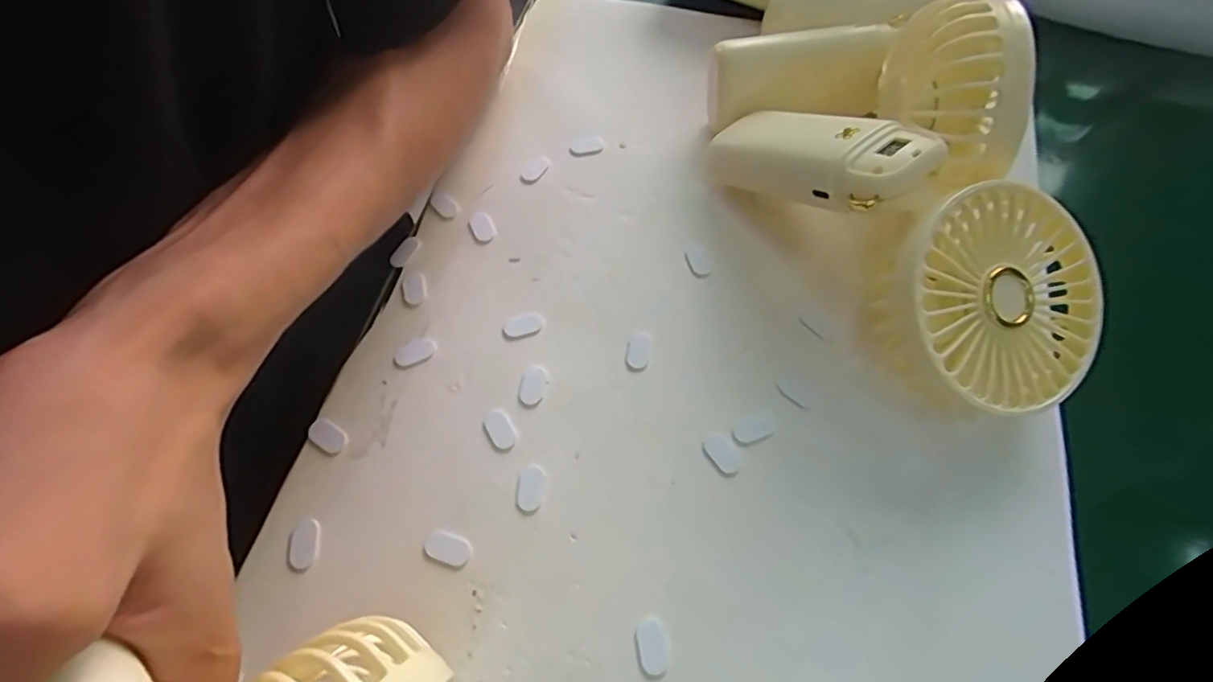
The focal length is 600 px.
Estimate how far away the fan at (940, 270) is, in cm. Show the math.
Opposite edges: (765, 112), (1058, 403)
Actual size: about 17.7 cm
Size in the image = sqrt((1058 - 765)^2 + (403 - 112)^2) = 413 px
Depth = focal length * actual size / size in the image = 600 * 17.7 / 413 = 25.7 cm
